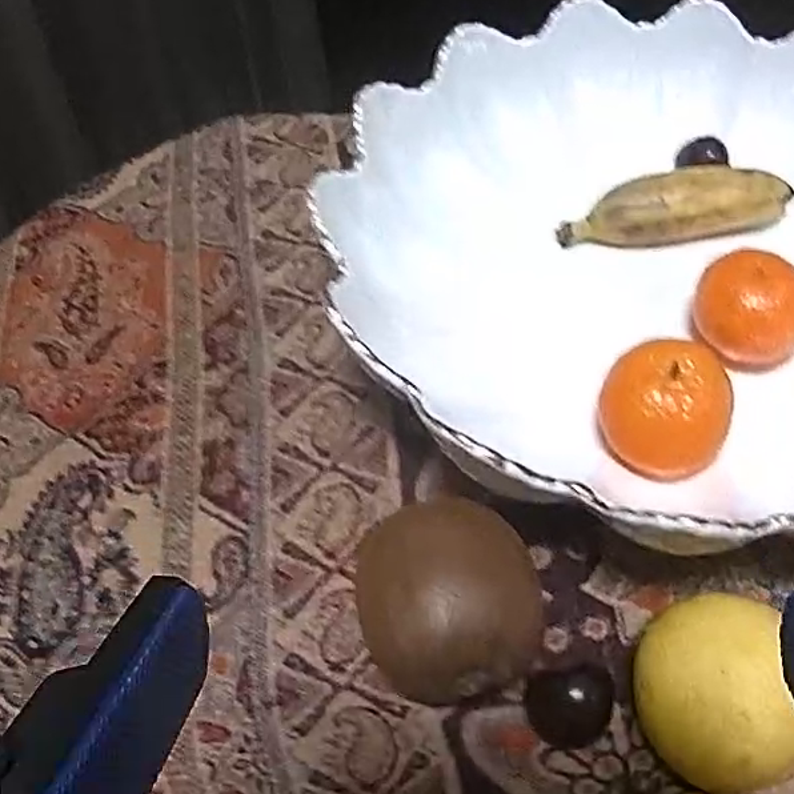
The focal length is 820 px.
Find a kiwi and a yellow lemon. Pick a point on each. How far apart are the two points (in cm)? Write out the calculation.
Kiwi: pixel (449, 594), depth ≈ 22.0 cm
Yellow lemon: pixel (709, 692), depth ≈ 20.0 cm
Offset in the image plane ≈ 7.3 cm
Depth offset = 22.0 - 20.0 = 2.0 cm
Straight-line distance = √(offset in the image plane² + depth offset²) = √(7.3² + 2.0²) = 7.6 cm
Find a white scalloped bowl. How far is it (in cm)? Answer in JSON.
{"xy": [449, 205], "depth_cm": 34.9}
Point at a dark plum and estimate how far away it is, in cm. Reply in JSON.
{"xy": [568, 704], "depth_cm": 22.3}
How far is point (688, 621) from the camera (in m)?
0.216
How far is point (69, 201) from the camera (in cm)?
40.5
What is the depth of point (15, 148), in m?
0.445
